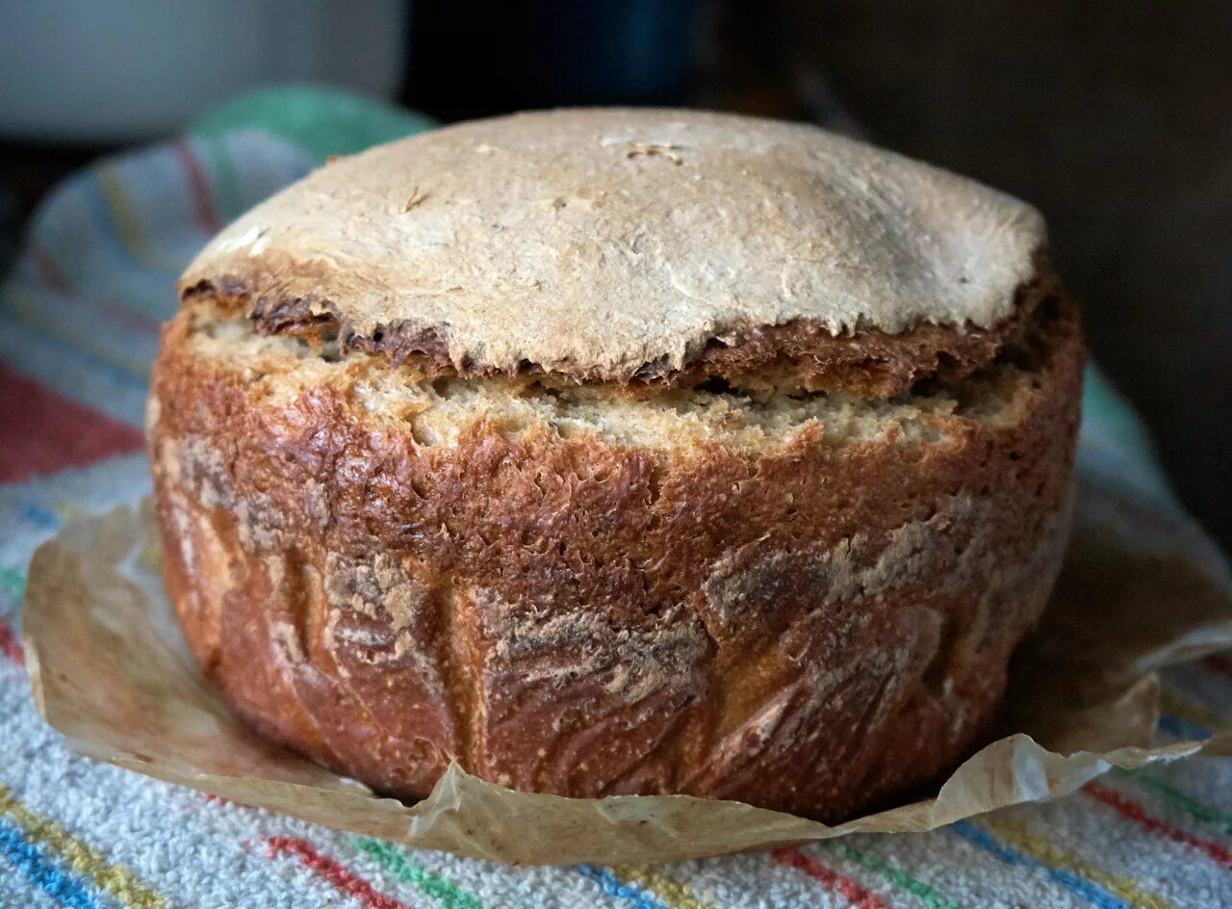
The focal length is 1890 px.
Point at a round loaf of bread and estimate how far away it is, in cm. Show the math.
Position in the image: (621, 457)
Edges: (155, 464), (1072, 450)
Span in the image = √((1072 − 155)² + (464 − 450)²) = 917 px
True span ≈ 19.5 cm
Distance from the camera = focal length × true span / span in the image = 1890 × 19.5 / 917 = 40.2 cm
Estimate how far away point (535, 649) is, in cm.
39.0
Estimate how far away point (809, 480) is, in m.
0.388
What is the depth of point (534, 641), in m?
0.389
